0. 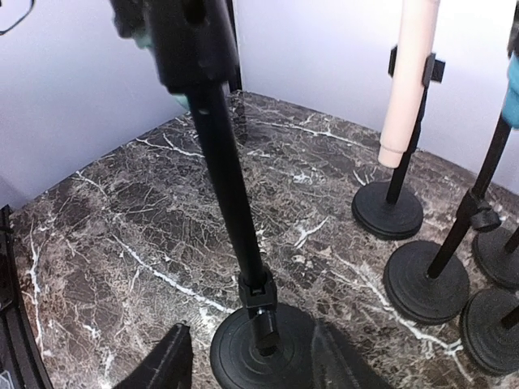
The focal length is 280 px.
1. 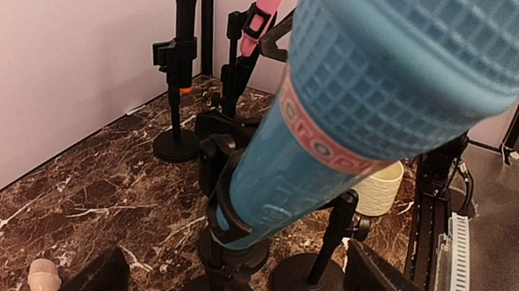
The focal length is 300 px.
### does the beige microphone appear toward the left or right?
Left

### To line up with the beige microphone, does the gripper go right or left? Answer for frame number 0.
Right

